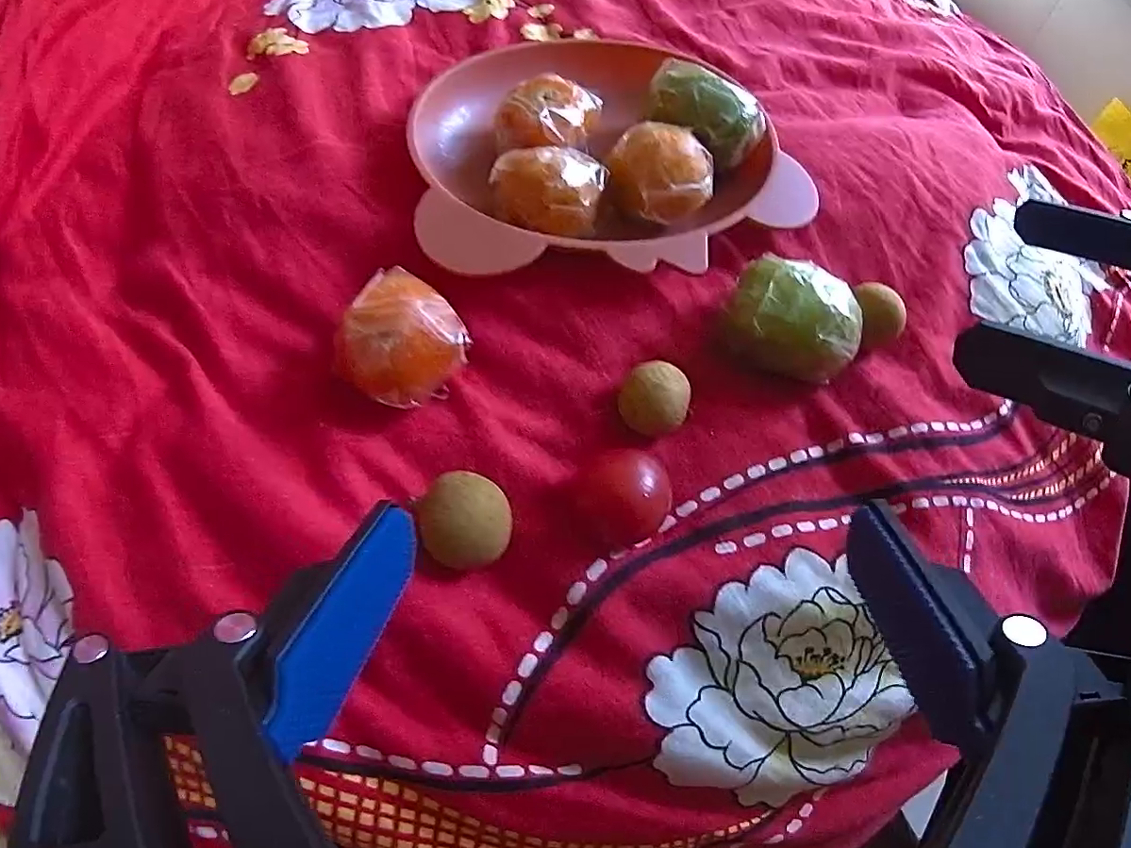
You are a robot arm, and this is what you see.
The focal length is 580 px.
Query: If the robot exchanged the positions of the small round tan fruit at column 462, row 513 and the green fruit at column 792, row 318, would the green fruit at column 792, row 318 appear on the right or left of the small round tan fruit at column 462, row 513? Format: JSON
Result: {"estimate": "left"}
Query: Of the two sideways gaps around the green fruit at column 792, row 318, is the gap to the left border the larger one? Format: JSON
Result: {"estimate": "yes"}
